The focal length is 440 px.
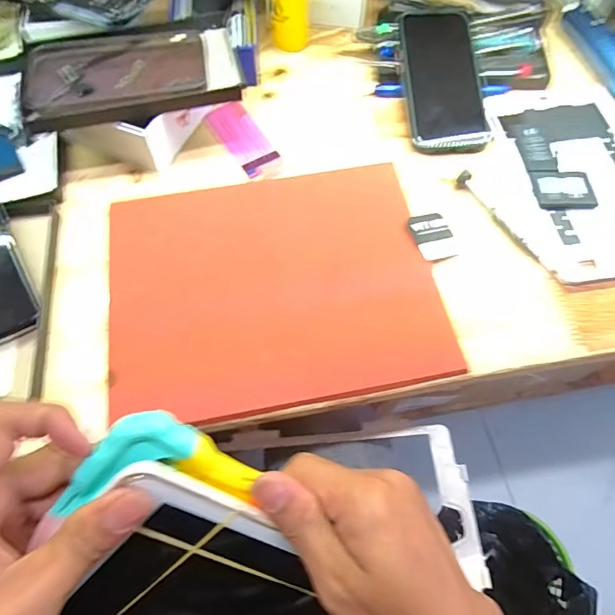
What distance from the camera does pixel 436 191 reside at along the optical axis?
379 mm

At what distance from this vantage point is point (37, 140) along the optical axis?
1.315 ft

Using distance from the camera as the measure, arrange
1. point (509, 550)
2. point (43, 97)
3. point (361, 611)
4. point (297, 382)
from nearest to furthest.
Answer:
point (361, 611) < point (297, 382) < point (43, 97) < point (509, 550)

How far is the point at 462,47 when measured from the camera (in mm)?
415

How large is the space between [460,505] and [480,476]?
66.9 cm

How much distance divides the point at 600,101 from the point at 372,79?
8.66 inches

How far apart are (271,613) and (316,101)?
1.542 ft

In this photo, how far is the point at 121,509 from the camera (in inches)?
7.30

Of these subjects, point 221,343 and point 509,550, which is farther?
point 509,550

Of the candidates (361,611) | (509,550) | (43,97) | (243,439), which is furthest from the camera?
(509,550)

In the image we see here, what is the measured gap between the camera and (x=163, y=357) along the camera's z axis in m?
0.31

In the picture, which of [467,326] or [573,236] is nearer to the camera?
[467,326]

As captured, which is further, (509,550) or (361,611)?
(509,550)

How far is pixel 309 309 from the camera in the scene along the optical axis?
33.0cm

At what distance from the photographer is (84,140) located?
0.39 meters

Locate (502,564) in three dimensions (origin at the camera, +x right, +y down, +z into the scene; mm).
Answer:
(391, 514, 885)

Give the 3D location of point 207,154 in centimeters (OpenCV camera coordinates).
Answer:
(-9.1, -13.9, 40.3)

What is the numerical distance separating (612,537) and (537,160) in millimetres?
927

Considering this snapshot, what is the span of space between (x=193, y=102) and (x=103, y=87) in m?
0.07

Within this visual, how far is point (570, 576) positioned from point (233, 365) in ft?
2.32

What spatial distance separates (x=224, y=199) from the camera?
1.230 feet

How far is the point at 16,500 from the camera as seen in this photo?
7.91 inches

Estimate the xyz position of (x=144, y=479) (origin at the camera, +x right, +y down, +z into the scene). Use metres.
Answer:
(-0.072, 0.076, 0.196)
